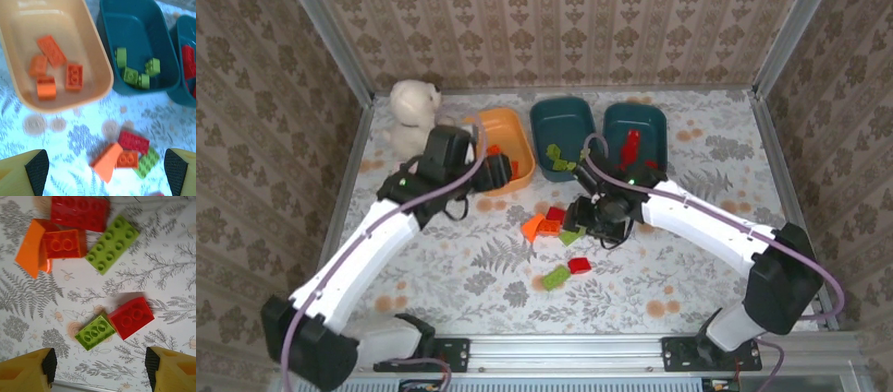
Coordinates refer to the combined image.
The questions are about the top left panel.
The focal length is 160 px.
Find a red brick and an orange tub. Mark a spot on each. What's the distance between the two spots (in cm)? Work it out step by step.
Red brick: at (133, 141), depth ≈ 32.0 cm
Orange tub: at (106, 81), depth ≈ 30.1 cm
Gap across the image ≈ 13.2 cm
Depth gap = 32.0 − 30.1 = 1.9 cm
Distance = √(gap across the image² + depth gap²) = √(13.2² + 1.9²) = 13.3 cm
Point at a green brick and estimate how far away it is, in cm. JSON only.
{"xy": [147, 162], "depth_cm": 32.9}
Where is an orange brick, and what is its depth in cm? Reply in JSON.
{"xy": [107, 161], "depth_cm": 28.0}
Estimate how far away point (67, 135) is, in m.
0.299
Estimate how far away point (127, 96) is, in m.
0.366
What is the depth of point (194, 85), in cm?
44.7
